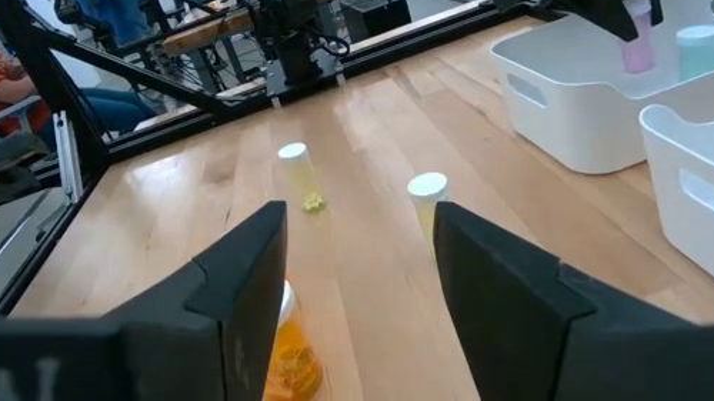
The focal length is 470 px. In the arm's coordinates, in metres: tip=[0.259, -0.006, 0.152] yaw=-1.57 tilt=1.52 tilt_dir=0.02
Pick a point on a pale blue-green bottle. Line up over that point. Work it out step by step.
Pale blue-green bottle: at (697, 50)
Going straight down, the gripper lands: below the picture
Offset right in the picture ≈ 0.246 m
Offset up in the picture ≈ 0.248 m
Picture right, in the arm's axes = (cos(yaw), sin(yaw)) = (cos(-1.57), sin(-1.57)) = (0.001, -1.000)
Picture up, in the arm's axes = (-sin(yaw), cos(yaw)) = (1.000, 0.001)
Move = offset right · picture right + offset up · picture up = 0.246 · (0.001, -1.000) + 0.248 · (1.000, 0.001) = (0.248, -0.246) m
Target = tip + move = (0.259, -0.006) + (0.248, -0.246) = (0.507, -0.252) m
Distance to move = √(0.248² + (-0.246)²) = 0.349 m
Already lined up (within 0.02 m)? 0.349 ≥ 0.02, so no
